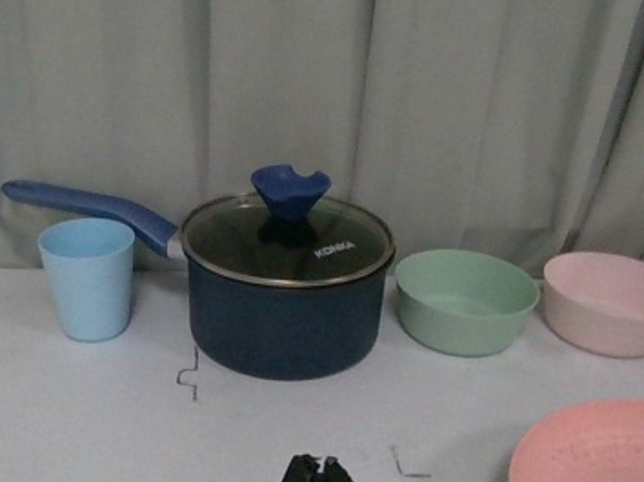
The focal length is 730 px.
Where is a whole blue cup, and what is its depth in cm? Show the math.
Pixel: (102, 281)
Edges: (86, 219), (86, 341)
Size in pixels = 341 - 219 = 122 px
Real size ~ 10.5 cm
Depth = focal length * real size / size in pixels = 730 * 10.5 / 122 = 62.8 cm
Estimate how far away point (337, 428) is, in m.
0.518
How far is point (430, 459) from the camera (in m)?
0.490
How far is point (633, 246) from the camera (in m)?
0.687
